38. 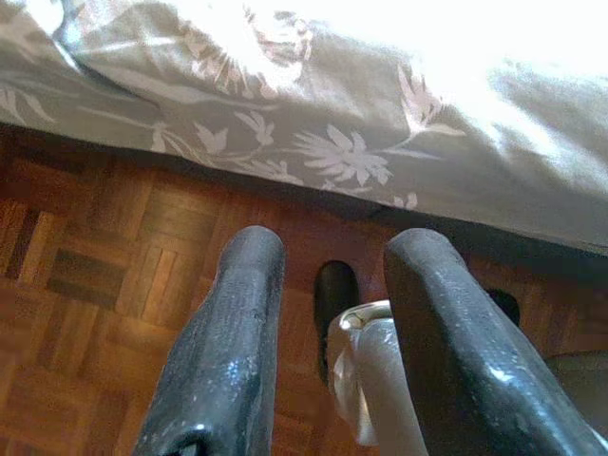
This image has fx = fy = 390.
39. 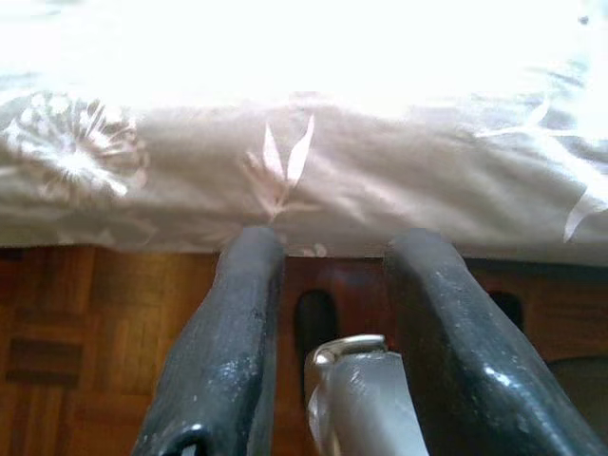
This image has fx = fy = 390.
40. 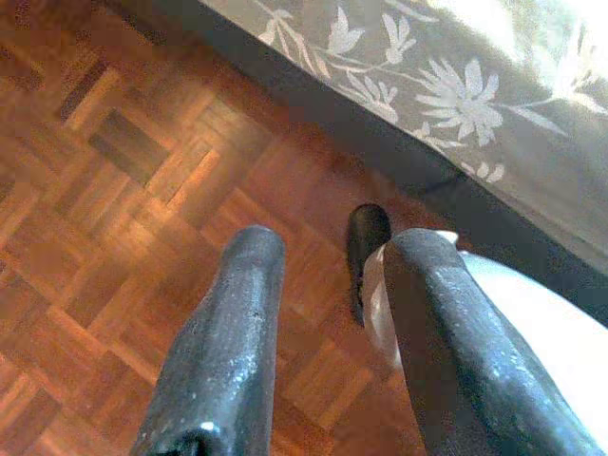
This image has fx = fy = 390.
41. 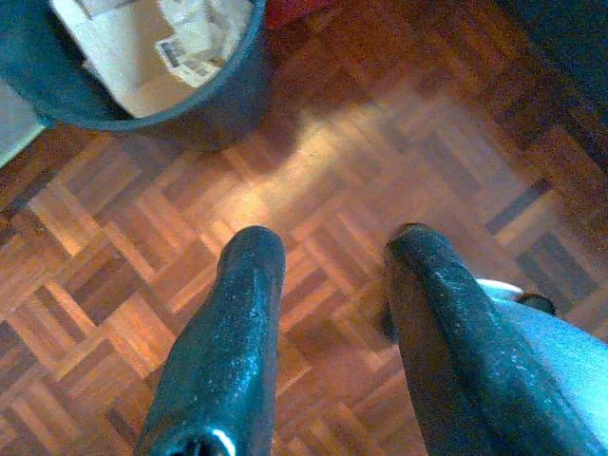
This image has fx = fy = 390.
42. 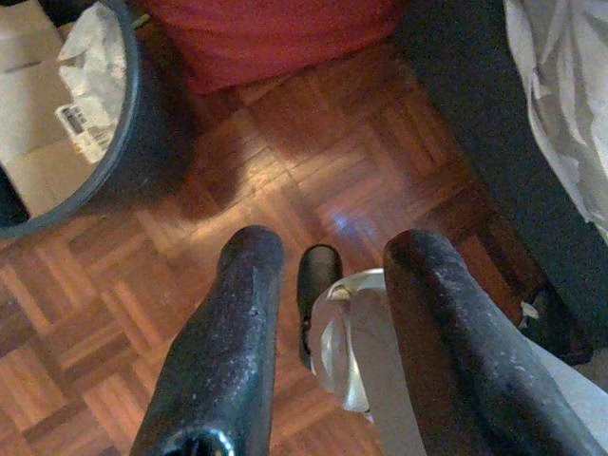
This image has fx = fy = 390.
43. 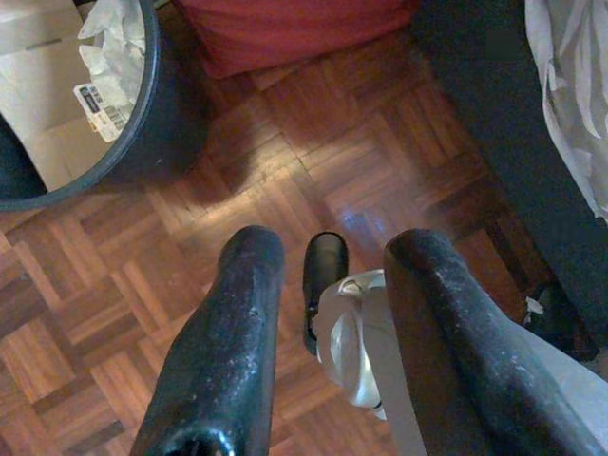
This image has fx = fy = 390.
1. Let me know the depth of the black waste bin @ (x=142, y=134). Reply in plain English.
It's roughly 36.2 cm from the lens.
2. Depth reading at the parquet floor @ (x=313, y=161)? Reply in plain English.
Roughly 63.5 cm.
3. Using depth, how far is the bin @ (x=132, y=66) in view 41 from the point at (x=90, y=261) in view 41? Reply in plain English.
approx 35.2 cm
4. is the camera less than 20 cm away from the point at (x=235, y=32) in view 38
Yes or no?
No
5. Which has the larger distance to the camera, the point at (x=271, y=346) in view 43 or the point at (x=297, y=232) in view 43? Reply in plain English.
The farther one is the point at (x=297, y=232) in view 43.
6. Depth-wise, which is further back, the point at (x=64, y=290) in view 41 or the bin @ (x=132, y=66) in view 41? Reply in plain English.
That would be the point at (x=64, y=290) in view 41.
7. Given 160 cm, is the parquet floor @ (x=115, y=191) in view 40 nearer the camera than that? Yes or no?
Yes
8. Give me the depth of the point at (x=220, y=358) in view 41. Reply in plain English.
About 5.6 cm.
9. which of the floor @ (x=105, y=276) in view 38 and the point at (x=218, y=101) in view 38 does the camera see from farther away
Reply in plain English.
The floor @ (x=105, y=276) in view 38 is more distant.
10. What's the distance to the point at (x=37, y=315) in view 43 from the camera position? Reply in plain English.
It's roughly 66.7 cm from the lens.
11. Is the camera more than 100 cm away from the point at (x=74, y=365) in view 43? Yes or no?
No
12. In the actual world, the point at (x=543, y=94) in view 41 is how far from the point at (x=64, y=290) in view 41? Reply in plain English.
Estimated: 88.0 cm.
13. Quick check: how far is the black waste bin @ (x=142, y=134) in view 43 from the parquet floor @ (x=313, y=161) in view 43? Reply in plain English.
32.1 cm or so.
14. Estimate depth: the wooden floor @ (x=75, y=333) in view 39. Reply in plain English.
Roughly 67.3 cm.
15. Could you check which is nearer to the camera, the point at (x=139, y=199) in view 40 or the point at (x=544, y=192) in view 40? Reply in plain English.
The point at (x=544, y=192) in view 40 is nearer.
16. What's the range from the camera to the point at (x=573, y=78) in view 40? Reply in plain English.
Approximately 23.5 cm.
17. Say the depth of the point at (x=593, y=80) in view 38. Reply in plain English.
Maybe 22.8 cm.
